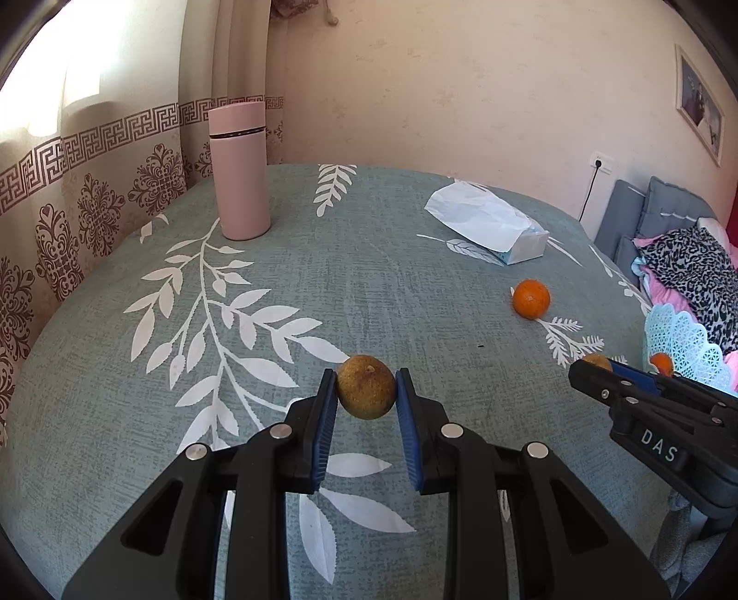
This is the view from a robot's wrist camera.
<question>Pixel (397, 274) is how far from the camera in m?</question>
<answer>0.276 m.</answer>
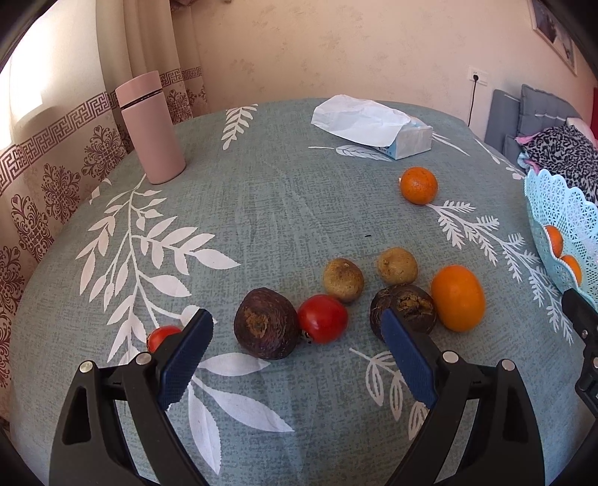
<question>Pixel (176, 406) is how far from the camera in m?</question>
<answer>0.100 m.</answer>
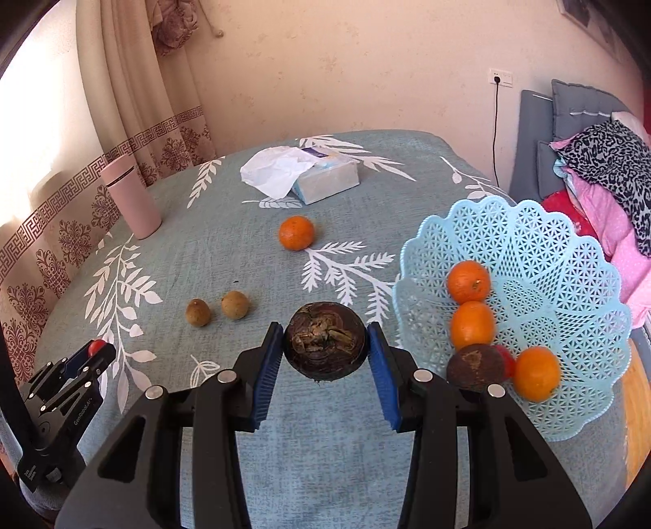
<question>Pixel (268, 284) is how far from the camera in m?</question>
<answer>0.254 m.</answer>
